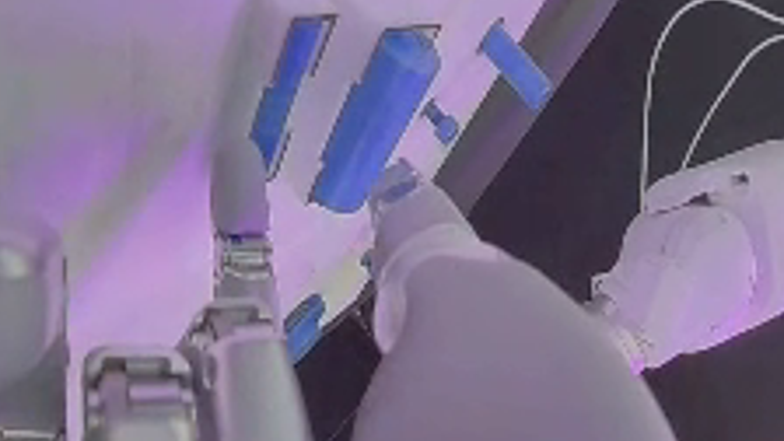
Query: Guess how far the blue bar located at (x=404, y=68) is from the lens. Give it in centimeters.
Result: I'd say 14.1 cm.
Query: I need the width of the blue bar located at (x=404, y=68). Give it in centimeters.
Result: The blue bar located at (x=404, y=68): about 2.1 cm.
